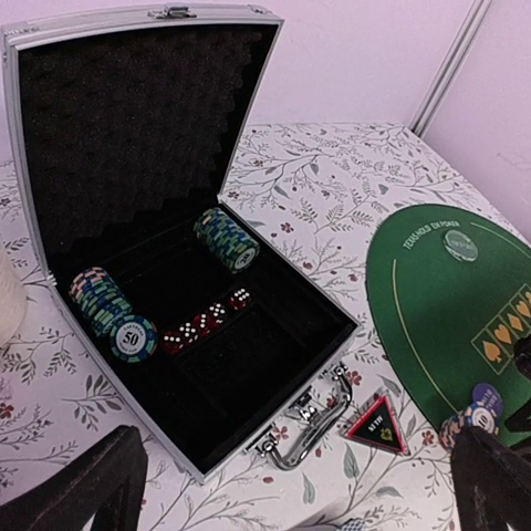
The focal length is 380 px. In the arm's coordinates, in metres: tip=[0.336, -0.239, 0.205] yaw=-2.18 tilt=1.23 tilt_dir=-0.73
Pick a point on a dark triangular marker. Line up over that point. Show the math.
Dark triangular marker: pixel (375, 428)
Going straight down, the gripper lands at: (213, 510)
Gap right in the picture ≈ 0.136 m
Gap up in the picture ≈ 0.081 m
Picture right, in the arm's axes = (cos(yaw), sin(yaw)) = (cos(-2.18), sin(-2.18)) = (-0.572, -0.820)
Picture up, in the arm's axes = (-sin(yaw), cos(yaw)) = (0.820, -0.572)
Move = gap right × picture right + gap up × picture up = 0.136 × (-0.572, -0.820) + 0.081 × (0.820, -0.572) = (-0.011, -0.158) m
Goal = tip + move = (0.336, -0.239) + (-0.011, -0.158) = (0.325, -0.397) m
Distance to move = √((-0.011)² + (-0.158)²) = 0.158 m
Lined up to begin with (within 0.02 m)? 0.158 ≥ 0.02, so no
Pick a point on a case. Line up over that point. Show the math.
Case: pixel (129, 100)
Going straight down, the gripper lands at: (213, 510)
Gap right in the picture ≈ -0.117 m
Gap up in the picture ≈ 0.210 m
Picture right, in the arm's axes = (cos(yaw), sin(yaw)) = (cos(-2.18), sin(-2.18)) = (-0.572, -0.820)
Picture up, in the arm's axes = (-sin(yaw), cos(yaw)) = (0.820, -0.572)
Move = gap right × picture right + gap up × picture up = -0.117 × (-0.572, -0.820) + 0.210 × (0.820, -0.572) = (0.239, -0.024) m
Goal = tip + move = (0.336, -0.239) + (0.239, -0.024) = (0.575, -0.263) m
Distance to move = √(0.239² + (-0.024)²) = 0.240 m
Lined up to begin with (within 0.02 m)? 0.240 ≥ 0.02, so no
